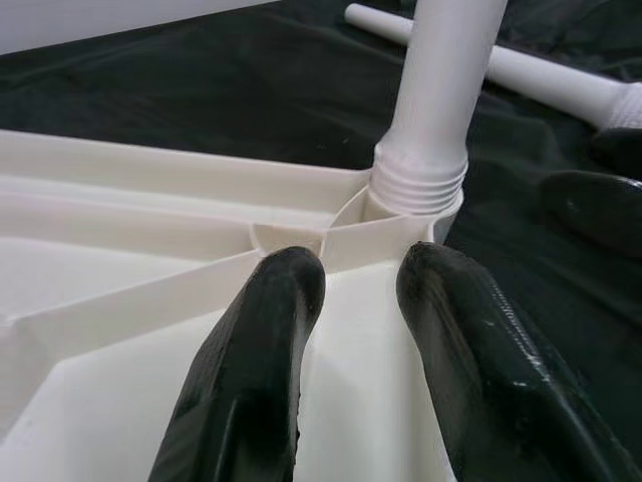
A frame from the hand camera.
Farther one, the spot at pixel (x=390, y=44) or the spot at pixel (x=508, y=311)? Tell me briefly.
The spot at pixel (x=390, y=44) is deeper.

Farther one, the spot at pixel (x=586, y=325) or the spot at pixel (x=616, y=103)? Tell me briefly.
The spot at pixel (x=616, y=103) is deeper.

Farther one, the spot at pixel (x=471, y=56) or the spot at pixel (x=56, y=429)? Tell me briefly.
The spot at pixel (x=471, y=56) is deeper.

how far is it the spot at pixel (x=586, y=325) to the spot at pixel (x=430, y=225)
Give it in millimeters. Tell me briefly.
About 89 mm.

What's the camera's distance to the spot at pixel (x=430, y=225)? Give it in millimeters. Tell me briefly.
Roughly 202 mm.

